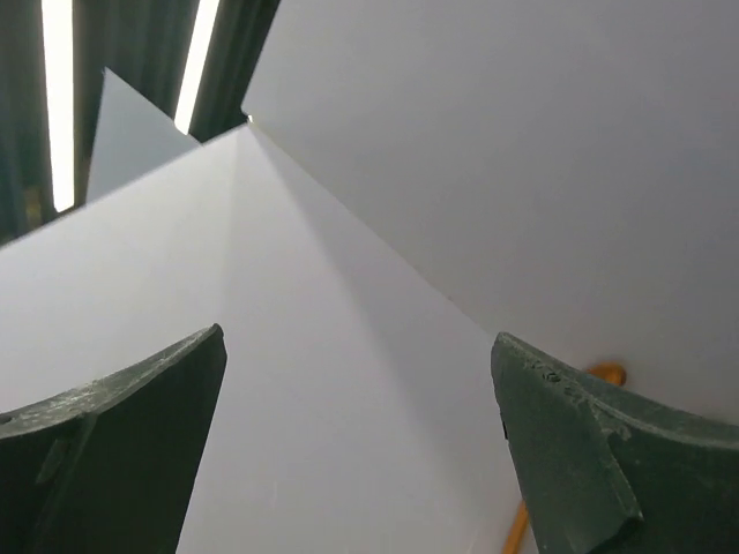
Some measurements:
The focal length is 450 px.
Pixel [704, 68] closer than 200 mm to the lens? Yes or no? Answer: no
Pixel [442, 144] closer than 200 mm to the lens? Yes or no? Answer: no
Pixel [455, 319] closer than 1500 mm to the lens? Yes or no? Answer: yes
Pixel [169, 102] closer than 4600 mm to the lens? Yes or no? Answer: yes
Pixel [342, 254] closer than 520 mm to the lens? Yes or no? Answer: no
